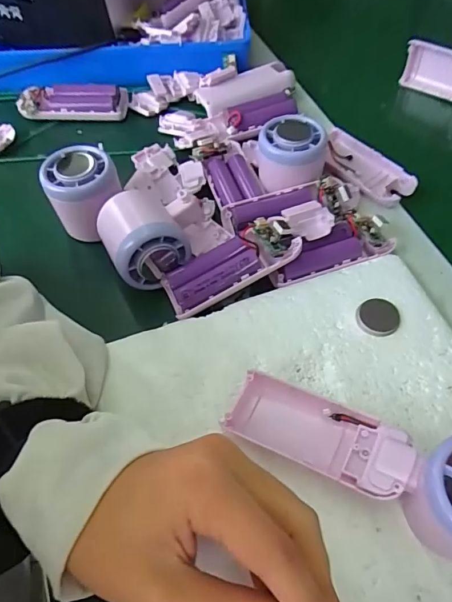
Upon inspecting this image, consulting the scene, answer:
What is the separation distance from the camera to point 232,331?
310mm

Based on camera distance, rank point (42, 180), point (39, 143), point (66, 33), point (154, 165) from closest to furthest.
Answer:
point (42, 180) → point (154, 165) → point (39, 143) → point (66, 33)

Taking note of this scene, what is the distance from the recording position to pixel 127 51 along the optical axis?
483 mm

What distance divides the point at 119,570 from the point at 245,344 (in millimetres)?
169

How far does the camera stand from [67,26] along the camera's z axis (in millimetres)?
513

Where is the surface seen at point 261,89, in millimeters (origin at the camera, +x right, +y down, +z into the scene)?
(39, -215, 477)

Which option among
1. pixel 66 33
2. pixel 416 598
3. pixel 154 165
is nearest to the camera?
pixel 416 598

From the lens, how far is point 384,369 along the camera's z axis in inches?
11.02

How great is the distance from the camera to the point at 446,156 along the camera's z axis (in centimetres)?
52.0

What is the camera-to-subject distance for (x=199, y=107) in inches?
19.27

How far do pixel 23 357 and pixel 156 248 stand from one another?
0.119 metres

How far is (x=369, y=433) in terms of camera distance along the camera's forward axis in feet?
0.762

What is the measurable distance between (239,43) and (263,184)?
0.581 feet

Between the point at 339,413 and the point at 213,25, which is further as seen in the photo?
the point at 213,25

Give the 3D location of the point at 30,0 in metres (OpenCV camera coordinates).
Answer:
(-0.197, -0.301, 0.494)

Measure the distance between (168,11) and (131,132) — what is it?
5.38 inches

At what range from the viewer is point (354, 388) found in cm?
27.5

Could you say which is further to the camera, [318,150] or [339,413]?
[318,150]

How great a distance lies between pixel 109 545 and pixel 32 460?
5.9cm

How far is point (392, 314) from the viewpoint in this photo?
301mm

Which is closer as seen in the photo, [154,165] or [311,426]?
[311,426]

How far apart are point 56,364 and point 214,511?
13.5 cm

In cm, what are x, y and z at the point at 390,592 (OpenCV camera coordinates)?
(8.6, 15.2, 20.3)
